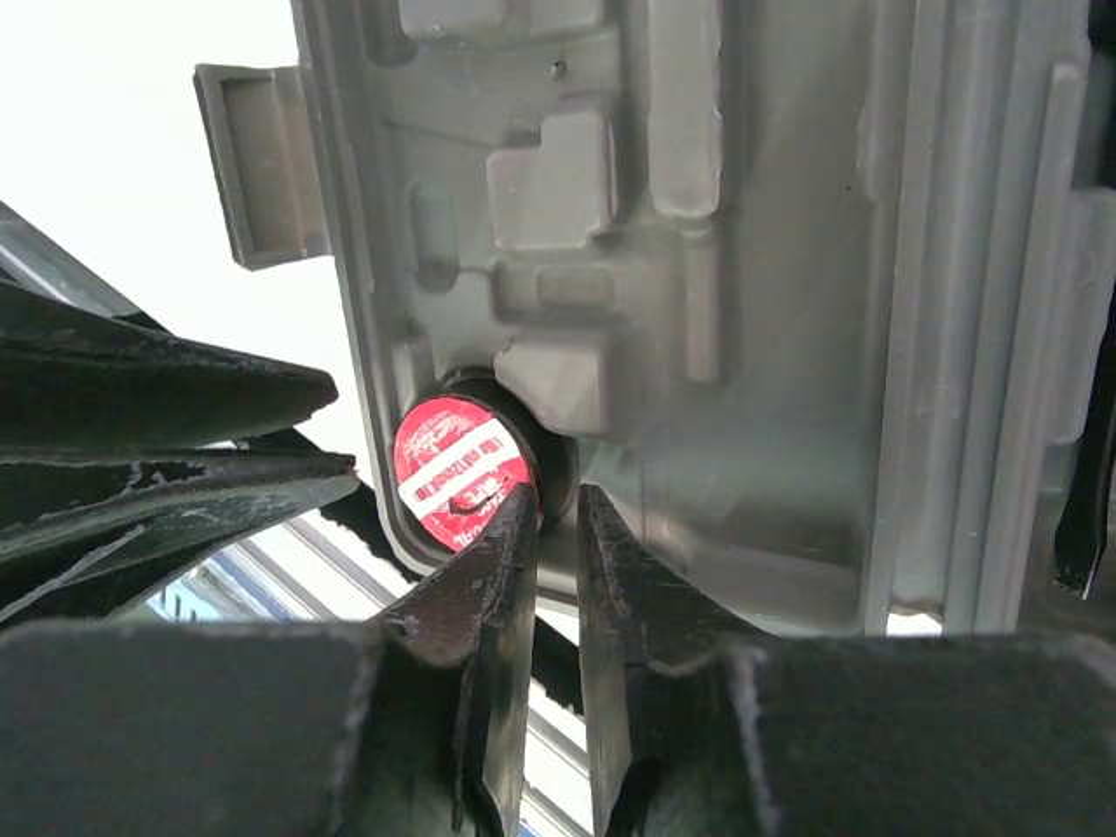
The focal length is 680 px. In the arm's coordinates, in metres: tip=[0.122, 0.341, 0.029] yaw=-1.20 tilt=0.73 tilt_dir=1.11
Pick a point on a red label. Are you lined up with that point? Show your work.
Red label: at (459, 461)
Where the gripper would land if lowered straight down: (587, 469)
Gap right in the picture ≈ -0.027 m
Gap up in the picture ≈ 0.002 m
Picture right, in the arm's axes = (cos(yaw), sin(yaw)) = (cos(-1.20), sin(-1.20)) = (0.362, -0.932)
Picture up, in the arm's axes = (-sin(yaw), cos(yaw)) = (0.932, 0.362)
Move = gap right × picture right + gap up × picture up = -0.027 × (0.362, -0.932) + 0.002 × (0.932, 0.362) = (-0.008, 0.026) m
New position = tip + move = (0.122, 0.341) + (-0.008, 0.026) = (0.114, 0.367) m
Distance to move = √((-0.008)² + 0.026²) = 0.027 m
Lined up (within 0.02 m)? 0.027 ≥ 0.02, so no
